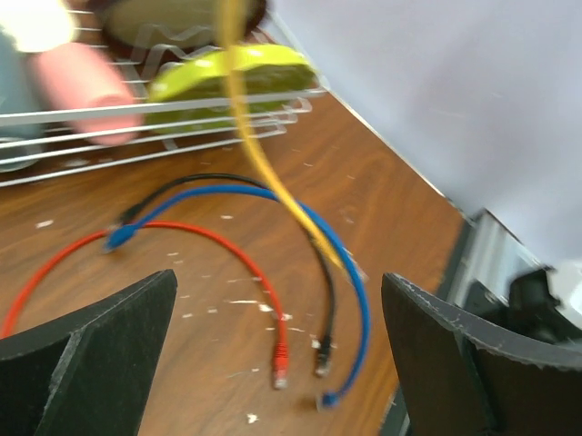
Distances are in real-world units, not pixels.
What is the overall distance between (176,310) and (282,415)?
0.146 metres

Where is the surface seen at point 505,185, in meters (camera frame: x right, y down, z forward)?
(0.392, -0.066, 0.662)

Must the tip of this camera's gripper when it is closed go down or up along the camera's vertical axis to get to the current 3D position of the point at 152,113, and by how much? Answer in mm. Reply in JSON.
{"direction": "up", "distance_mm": 126}

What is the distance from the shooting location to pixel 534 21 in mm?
515

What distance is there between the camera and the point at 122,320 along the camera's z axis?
0.103m

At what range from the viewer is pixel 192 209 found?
413 mm

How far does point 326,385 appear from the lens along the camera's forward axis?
14.92 inches

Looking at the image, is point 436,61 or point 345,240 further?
point 436,61

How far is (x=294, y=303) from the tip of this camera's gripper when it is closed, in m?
0.273

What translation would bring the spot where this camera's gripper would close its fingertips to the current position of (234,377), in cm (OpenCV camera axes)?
(-5.3, 12.7, 19.3)

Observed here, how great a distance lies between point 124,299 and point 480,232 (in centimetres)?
68.1

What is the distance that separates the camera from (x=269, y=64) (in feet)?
1.019

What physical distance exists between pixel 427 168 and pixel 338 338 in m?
0.451

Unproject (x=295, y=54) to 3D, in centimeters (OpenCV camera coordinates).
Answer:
(-0.2, -15.7, 33.4)

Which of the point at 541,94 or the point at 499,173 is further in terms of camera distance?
the point at 499,173

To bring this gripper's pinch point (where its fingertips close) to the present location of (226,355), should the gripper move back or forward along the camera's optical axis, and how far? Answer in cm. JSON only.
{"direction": "forward", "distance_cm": 20.0}

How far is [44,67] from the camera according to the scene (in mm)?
330

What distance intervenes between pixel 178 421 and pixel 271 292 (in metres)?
0.154

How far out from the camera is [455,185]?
71.4cm

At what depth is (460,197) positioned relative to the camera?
0.722 metres

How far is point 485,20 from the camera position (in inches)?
21.43

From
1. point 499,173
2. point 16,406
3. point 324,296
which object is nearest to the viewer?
point 16,406

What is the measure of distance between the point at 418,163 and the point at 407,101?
0.131 m

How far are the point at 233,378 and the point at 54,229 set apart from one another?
223 millimetres

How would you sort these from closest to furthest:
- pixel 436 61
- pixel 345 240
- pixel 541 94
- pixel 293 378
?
pixel 293 378
pixel 345 240
pixel 541 94
pixel 436 61

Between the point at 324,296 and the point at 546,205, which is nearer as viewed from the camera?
the point at 324,296

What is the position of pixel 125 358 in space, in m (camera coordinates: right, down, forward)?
(-0.051, 0.041, 0.105)
